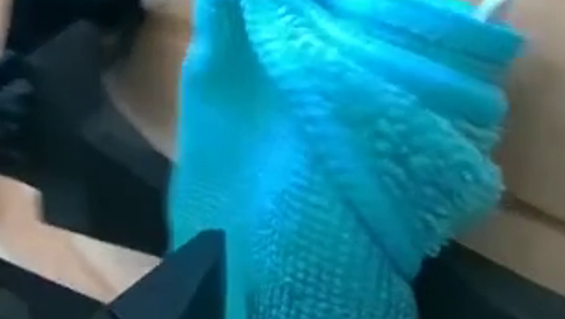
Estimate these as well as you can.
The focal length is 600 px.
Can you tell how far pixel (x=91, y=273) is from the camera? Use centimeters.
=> 24.6 cm, roughly.
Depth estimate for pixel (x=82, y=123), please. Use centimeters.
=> I'd say 16.6 cm.
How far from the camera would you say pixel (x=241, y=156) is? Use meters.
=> Around 0.113 m.
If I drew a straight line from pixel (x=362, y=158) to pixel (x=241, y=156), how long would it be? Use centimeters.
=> That's roughly 2.8 cm.
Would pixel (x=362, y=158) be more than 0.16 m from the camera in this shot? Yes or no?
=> no
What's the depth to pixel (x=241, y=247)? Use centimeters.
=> Approximately 10.7 cm.
